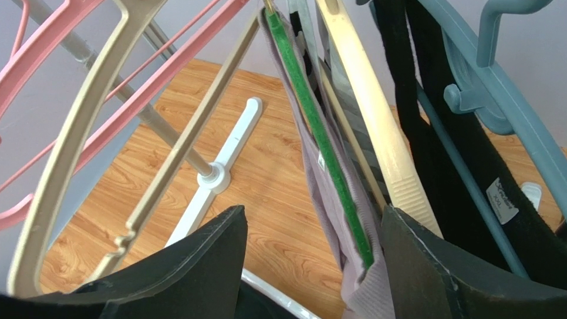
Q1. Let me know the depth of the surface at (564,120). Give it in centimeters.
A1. 52.1 cm

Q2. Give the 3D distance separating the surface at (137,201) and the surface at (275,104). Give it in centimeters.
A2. 34.5 cm

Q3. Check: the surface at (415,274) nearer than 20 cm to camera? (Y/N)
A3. Y

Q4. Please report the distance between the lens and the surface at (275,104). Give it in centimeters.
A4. 79.8 cm

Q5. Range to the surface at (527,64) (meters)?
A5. 0.474 m

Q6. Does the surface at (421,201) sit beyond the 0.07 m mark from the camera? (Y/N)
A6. Y

